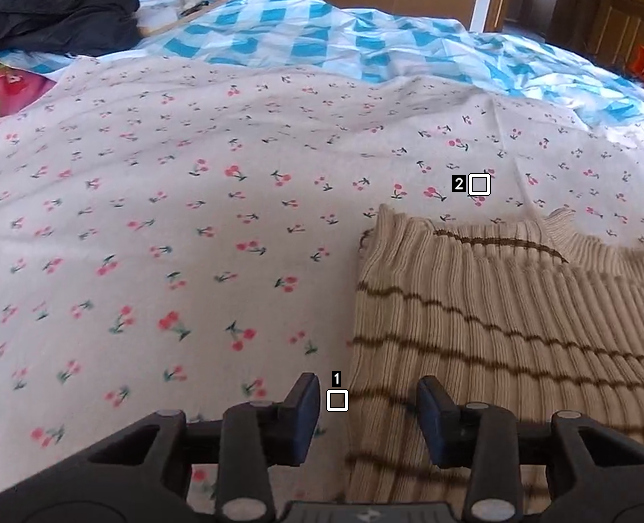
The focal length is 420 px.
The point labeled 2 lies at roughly 34 centimeters from the camera.
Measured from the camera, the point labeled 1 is 19 centimeters away.
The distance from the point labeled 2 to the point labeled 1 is 24 centimeters.
